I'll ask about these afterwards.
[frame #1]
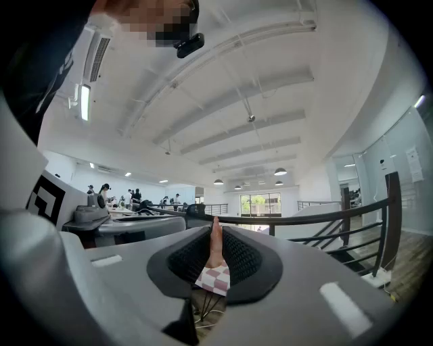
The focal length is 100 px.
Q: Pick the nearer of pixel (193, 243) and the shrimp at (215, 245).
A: Pixel (193, 243)
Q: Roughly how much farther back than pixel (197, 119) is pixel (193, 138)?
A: About 4.2 ft
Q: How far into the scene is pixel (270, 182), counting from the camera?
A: About 18.5 ft
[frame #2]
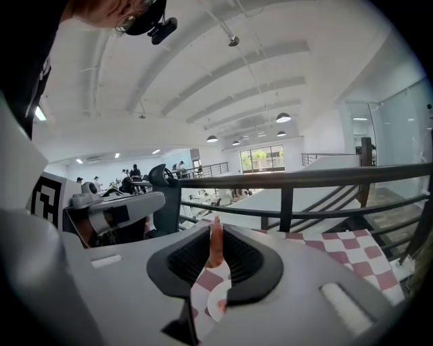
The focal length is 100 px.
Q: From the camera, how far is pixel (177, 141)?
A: About 14.4 ft
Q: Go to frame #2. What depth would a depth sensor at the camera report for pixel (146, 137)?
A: About 11.4 ft
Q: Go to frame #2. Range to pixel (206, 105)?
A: About 12.6 ft
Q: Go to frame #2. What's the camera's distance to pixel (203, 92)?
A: About 9.6 ft
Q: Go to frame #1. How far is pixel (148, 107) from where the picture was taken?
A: About 6.3 ft
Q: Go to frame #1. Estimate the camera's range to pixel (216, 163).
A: About 18.8 ft
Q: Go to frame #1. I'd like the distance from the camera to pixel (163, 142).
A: About 12.7 ft
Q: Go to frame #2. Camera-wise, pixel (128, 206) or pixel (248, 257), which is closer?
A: Pixel (248, 257)
